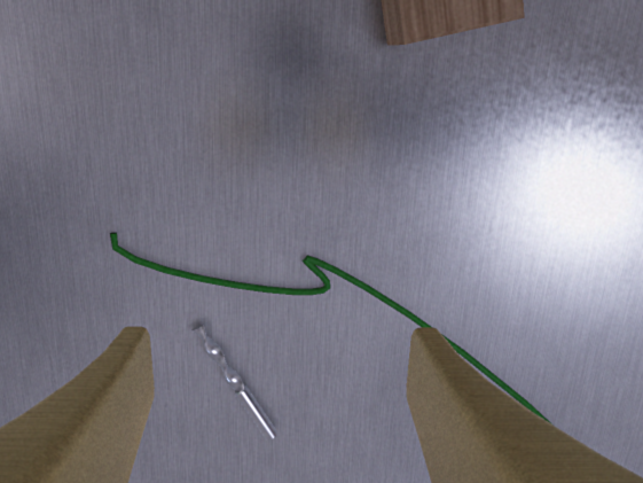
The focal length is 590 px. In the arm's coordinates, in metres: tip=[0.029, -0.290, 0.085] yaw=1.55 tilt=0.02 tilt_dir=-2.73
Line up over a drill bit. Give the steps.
Drill bit: pixel (237, 386)
Where the gripper would land: (284, 192)
Gap right in the picture ≈ -0.022 m
Gap up in the picture ≈ -0.091 m
Picture right, in the arm's axes = (cos(yaw), sin(yaw)) = (cos(1.55), sin(1.55)) = (0.021, 1.000)
Picture up, in the arm's axes = (-sin(yaw), cos(yaw)) = (-1.000, 0.021)
Move = gap right · picture right + gap up · picture up = -0.022 · (0.021, 1.000) + (-0.091) · (-1.000, 0.021) = (0.091, -0.024) m
Goal = tip + move = (0.029, -0.290) + (0.091, -0.024) = (0.120, -0.314) m
Distance to move = √(0.091² + (-0.024)²) = 0.094 m
Lined up to begin with (within 0.02 m)? 0.094 ≥ 0.02, so no
